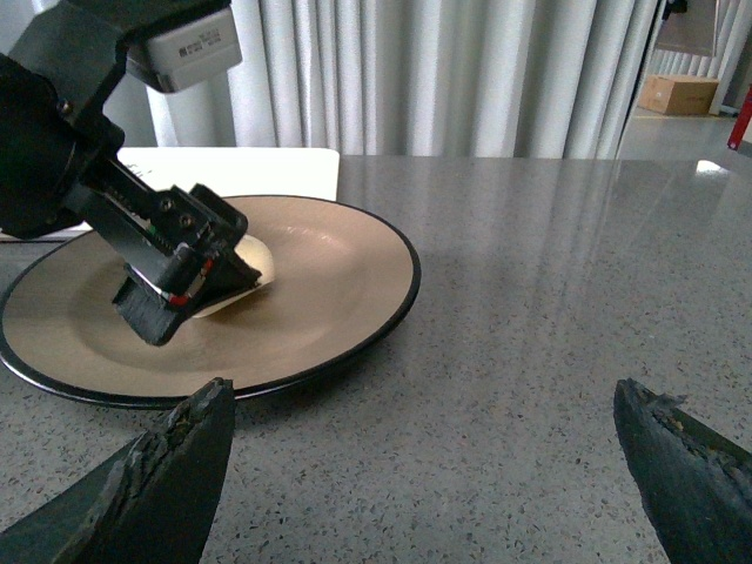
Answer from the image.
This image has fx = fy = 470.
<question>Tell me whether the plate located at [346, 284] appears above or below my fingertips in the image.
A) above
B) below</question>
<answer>A</answer>
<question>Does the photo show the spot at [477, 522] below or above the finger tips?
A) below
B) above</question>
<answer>A</answer>
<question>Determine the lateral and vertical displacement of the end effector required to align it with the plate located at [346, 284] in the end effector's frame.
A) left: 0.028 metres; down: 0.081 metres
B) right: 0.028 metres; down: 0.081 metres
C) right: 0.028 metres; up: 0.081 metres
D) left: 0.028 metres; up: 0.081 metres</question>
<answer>A</answer>
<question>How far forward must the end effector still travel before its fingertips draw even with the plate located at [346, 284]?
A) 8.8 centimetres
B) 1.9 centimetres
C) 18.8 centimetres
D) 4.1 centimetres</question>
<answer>C</answer>
